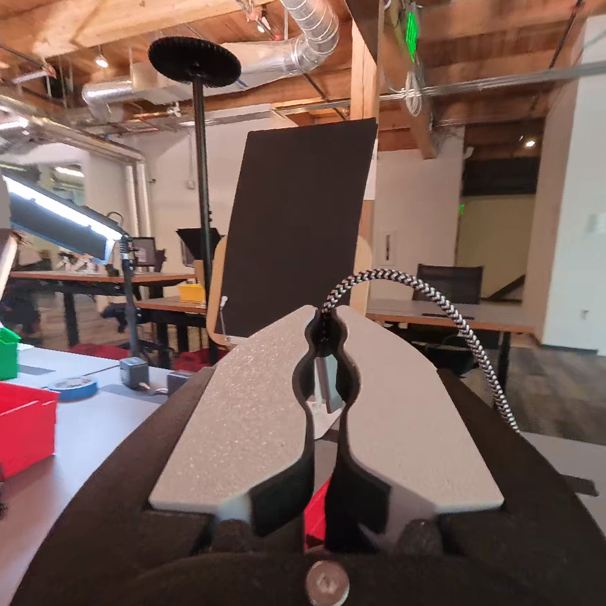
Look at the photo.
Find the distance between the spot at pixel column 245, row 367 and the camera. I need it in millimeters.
96 mm

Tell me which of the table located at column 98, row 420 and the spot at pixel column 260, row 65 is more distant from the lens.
the spot at pixel column 260, row 65

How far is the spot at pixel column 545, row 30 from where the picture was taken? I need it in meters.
3.974 m

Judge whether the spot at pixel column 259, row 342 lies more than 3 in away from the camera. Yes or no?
yes

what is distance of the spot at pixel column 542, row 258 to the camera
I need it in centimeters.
450.3 cm

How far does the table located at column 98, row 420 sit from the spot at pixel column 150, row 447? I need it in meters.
0.777 m

